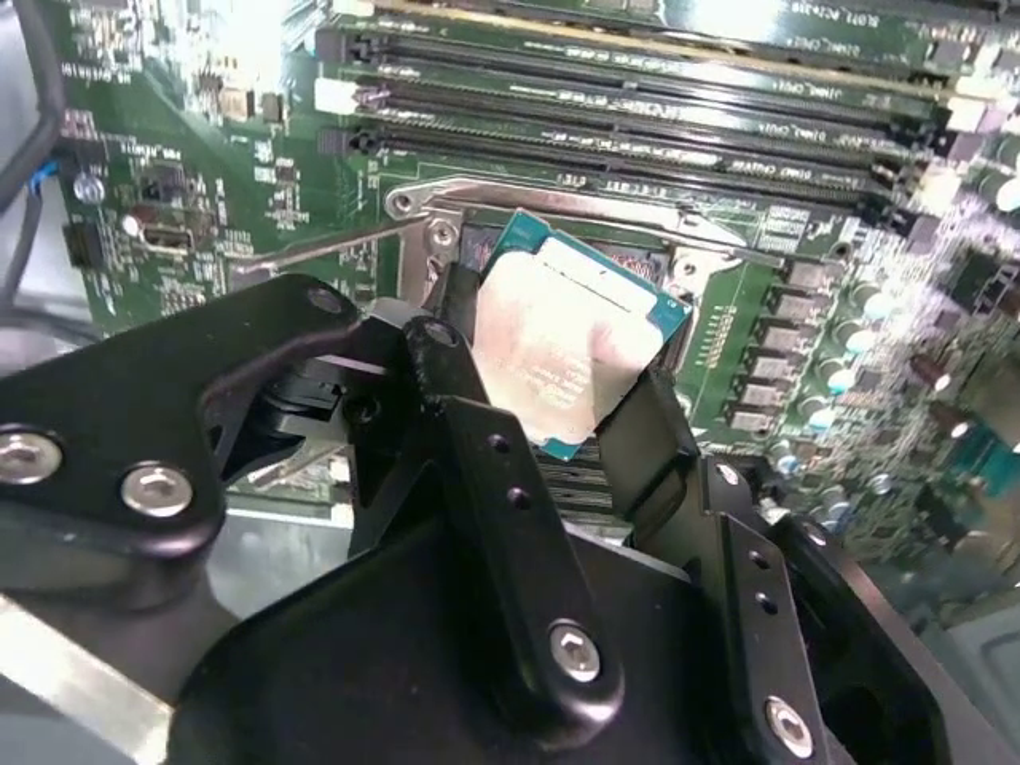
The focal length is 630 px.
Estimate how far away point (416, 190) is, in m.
0.172
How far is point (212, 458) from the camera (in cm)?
6.9
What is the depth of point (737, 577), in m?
0.088
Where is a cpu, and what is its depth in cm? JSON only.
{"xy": [561, 341], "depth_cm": 14.3}
